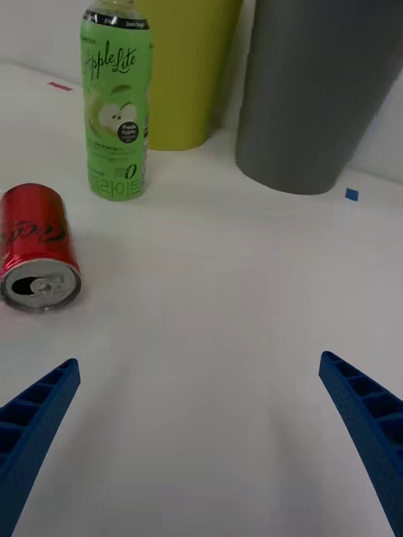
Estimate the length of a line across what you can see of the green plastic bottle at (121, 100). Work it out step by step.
True span ~ 5.9 cm
Edge pixels: (84, 100), (148, 100)
Apparent span = 148 - 84 = 64 px
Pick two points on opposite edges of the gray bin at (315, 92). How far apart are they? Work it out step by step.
True span ~ 16.8 cm
Edge pixels: (245, 81), (383, 102)
Apparent span = sqrt((383 - 245)**2 + (102 - 81)**2) = 140 px
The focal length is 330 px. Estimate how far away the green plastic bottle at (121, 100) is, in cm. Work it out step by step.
Depth = focal length * true span / apparent span = 330 * 5.9 / 64 = 30.4 cm
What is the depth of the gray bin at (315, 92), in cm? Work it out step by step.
Depth = focal length * true span / apparent span = 330 * 16.8 / 140 = 39.6 cm
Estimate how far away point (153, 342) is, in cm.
24.1
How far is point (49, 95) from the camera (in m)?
0.584
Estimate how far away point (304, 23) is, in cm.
32.3
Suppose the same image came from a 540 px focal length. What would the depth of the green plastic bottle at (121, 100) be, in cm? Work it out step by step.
Depth = focal length * true span / apparent span = 540 * 5.9 / 64 = 49.8 cm
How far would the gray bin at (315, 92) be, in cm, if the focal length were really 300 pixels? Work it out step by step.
Depth = focal length * true span / apparent span = 300 * 16.8 / 140 = 36.0 cm
